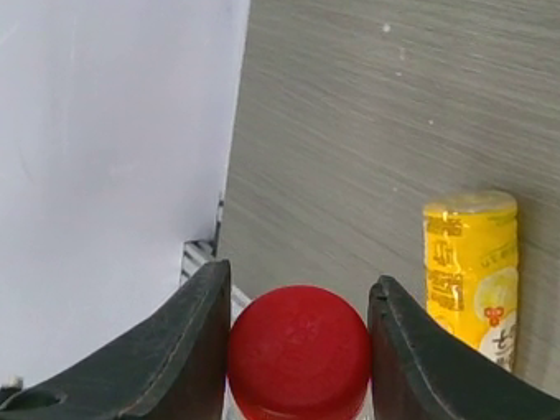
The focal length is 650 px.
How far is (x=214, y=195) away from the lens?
35.71 inches

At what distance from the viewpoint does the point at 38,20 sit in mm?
677

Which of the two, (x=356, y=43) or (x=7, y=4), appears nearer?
(x=356, y=43)

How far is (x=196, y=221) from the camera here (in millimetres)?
908

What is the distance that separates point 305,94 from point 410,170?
160 mm

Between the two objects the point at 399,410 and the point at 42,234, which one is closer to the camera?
the point at 399,410

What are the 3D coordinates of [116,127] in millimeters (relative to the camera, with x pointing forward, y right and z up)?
(779, -195, 98)

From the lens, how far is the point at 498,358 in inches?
18.18

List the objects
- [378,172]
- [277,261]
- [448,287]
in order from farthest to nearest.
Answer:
1. [277,261]
2. [378,172]
3. [448,287]

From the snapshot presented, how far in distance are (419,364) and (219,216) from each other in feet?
2.671

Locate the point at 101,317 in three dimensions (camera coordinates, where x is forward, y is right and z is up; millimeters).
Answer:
(881, -240, -144)

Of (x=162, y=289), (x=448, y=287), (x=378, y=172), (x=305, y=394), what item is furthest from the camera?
(x=162, y=289)

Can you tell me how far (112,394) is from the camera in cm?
7.6

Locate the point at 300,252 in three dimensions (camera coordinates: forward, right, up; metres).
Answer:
(0.700, 0.023, -0.046)

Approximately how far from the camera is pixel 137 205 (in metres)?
0.840

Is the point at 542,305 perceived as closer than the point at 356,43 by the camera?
Yes

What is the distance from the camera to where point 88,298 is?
2.808 ft

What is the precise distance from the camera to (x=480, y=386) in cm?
7.9

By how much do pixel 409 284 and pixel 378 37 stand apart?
224mm

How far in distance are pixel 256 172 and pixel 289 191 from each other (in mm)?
64

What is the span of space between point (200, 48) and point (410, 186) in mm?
364

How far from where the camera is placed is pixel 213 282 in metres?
0.129

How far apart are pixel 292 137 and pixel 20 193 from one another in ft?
1.039
